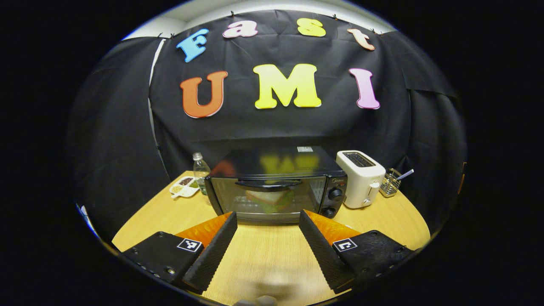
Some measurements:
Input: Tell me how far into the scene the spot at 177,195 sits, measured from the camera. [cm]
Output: 45.3
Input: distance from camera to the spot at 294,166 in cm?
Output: 31.0
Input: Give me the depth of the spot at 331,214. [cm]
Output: 28.7
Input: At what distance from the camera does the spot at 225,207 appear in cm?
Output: 32.4
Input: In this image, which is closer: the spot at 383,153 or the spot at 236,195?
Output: spot at 236,195
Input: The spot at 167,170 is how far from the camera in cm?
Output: 76.7
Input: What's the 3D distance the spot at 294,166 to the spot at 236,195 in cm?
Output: 15.8
